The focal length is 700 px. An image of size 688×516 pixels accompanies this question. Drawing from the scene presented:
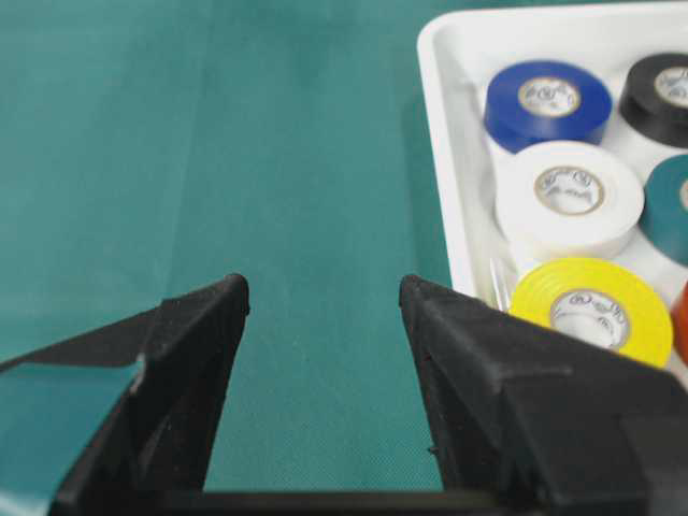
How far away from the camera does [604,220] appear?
36.2 cm

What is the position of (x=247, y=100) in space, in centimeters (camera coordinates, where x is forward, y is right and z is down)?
(47.0, -6.2, -11.3)

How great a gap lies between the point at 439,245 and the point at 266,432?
0.140 metres

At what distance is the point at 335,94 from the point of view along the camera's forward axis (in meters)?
0.470

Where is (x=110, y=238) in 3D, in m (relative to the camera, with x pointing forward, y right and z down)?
(0.400, -0.131, -0.017)

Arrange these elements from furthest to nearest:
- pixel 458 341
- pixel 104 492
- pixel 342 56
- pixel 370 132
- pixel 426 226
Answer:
pixel 342 56 > pixel 370 132 > pixel 426 226 > pixel 458 341 > pixel 104 492

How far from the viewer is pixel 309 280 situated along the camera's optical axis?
14.81 inches

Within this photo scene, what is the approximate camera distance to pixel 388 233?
0.393 metres

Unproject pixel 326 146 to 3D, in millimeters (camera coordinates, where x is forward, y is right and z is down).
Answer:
(439, -8, -76)

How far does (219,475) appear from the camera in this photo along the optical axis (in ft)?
1.020

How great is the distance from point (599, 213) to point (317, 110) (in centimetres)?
19.3

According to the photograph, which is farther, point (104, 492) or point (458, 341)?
point (458, 341)

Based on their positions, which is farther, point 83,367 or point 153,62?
point 153,62

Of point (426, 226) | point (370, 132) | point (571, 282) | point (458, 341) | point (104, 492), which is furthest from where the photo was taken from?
point (370, 132)

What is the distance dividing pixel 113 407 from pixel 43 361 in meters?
0.018

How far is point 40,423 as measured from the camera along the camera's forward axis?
0.079 metres

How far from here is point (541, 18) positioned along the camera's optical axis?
1.452ft

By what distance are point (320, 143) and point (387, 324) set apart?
14.1 cm

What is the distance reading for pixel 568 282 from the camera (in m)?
0.339

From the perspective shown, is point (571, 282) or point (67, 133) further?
point (67, 133)

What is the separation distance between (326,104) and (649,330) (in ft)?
0.820

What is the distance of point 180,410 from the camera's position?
0.124m

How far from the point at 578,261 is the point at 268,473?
0.180m
